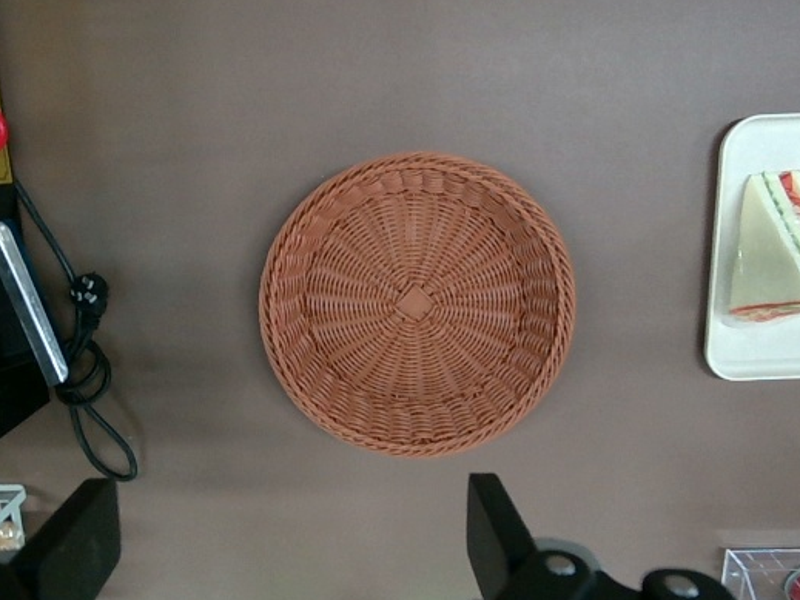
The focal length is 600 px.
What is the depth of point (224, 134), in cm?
57.9
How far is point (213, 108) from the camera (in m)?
0.574
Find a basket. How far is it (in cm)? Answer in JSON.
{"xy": [420, 293], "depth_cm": 59.5}
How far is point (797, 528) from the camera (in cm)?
65.7
